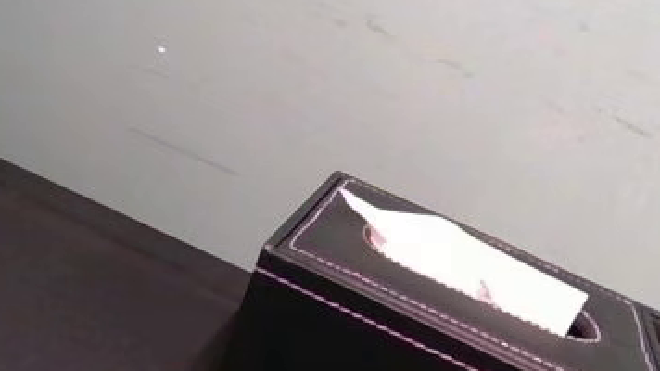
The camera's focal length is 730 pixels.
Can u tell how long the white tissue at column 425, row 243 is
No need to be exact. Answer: That's around 11 centimeters.
